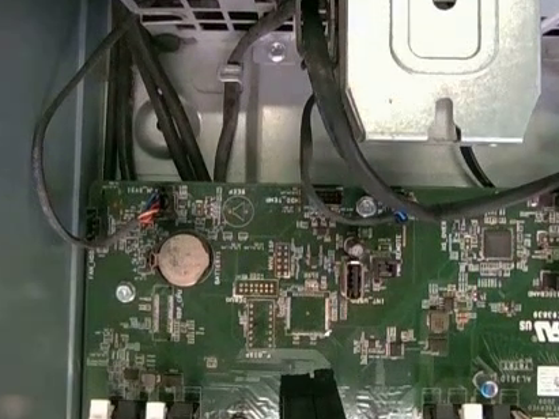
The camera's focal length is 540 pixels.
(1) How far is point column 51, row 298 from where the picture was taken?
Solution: 192 millimeters
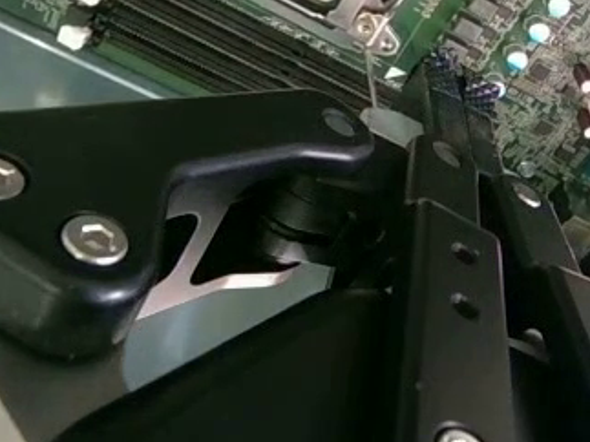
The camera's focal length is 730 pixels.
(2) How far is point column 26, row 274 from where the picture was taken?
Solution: 71 millimeters
